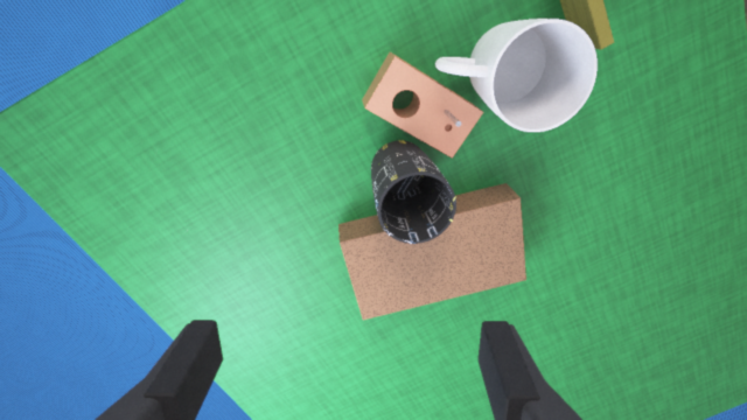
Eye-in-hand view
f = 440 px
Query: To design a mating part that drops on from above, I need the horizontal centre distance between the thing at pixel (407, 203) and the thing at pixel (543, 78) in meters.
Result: 0.159 m
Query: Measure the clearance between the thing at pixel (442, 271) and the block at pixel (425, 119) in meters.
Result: 0.063 m
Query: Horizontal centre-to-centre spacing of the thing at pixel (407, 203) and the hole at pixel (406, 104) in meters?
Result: 0.081 m
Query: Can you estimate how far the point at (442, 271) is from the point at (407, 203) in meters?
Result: 0.095 m
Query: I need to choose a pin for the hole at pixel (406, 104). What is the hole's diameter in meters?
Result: 0.028 m
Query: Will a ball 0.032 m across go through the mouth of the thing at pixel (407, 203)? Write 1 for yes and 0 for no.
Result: 1
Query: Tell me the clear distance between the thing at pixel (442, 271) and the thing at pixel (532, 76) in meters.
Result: 0.091 m
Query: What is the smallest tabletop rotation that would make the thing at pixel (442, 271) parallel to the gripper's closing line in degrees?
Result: 12°
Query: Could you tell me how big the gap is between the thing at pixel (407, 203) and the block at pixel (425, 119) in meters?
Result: 0.010 m
